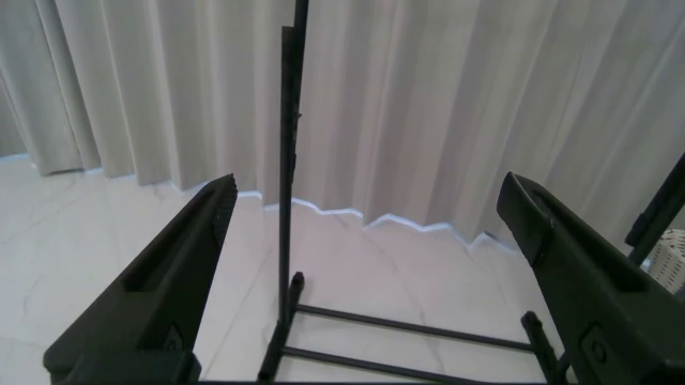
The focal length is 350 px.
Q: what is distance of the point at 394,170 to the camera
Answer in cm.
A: 134.3 cm
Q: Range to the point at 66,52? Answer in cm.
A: 125.1 cm
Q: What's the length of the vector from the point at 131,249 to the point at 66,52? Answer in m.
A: 0.780 m
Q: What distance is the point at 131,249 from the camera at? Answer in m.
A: 1.115 m
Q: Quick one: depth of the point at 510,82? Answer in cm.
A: 111.2 cm
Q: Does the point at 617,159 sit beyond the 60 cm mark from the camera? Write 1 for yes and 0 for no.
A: 1
